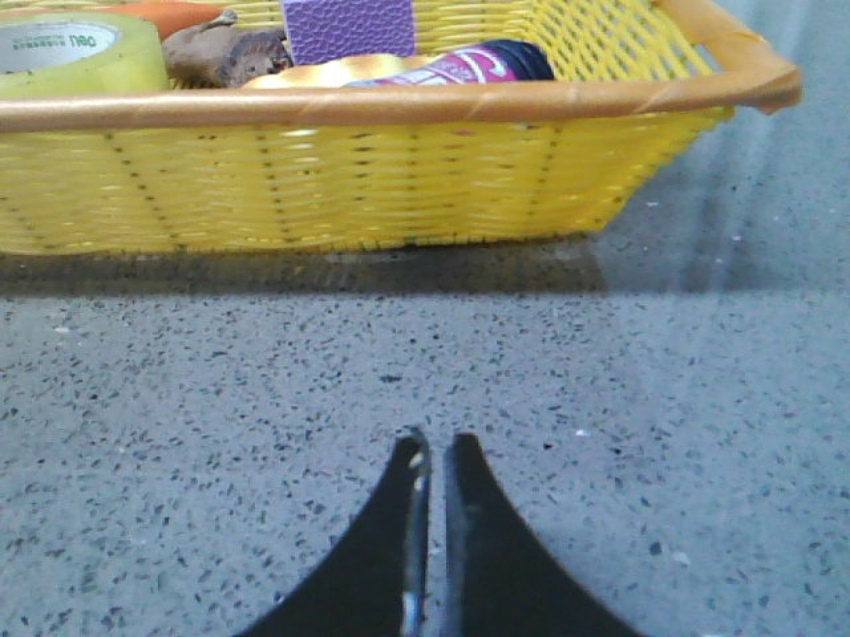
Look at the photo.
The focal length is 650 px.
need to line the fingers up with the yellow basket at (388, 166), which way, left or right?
left
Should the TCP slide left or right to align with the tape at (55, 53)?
left
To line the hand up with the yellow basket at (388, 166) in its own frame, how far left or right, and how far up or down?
1.1 cm left, then 4.3 cm up
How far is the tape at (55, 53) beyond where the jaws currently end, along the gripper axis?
23.3 cm
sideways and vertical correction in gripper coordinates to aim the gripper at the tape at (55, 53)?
17.3 cm left, then 7.3 cm up
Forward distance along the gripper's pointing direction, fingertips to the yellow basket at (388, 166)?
8.8 cm
